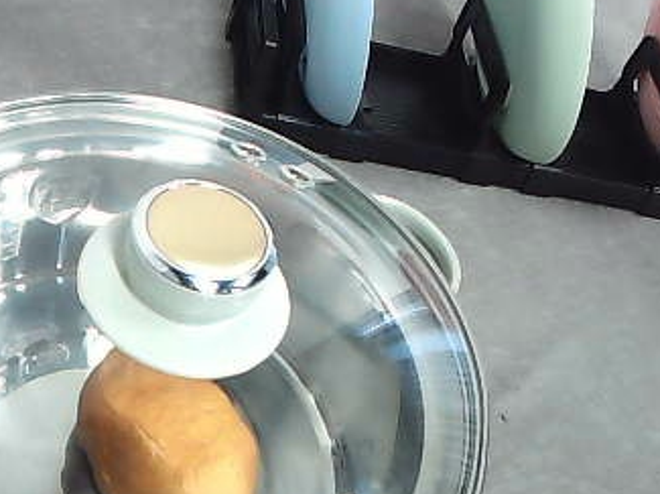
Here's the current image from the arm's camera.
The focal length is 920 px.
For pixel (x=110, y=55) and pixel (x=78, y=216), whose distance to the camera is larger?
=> pixel (x=110, y=55)
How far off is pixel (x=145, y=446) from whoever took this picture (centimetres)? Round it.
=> 34
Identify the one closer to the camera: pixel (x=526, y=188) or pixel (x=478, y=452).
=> pixel (x=478, y=452)
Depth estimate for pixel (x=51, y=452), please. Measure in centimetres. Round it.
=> 40
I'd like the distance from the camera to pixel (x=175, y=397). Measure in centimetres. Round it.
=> 35
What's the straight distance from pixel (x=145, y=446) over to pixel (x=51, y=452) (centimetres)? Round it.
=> 8
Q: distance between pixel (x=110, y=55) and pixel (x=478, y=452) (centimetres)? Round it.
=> 42
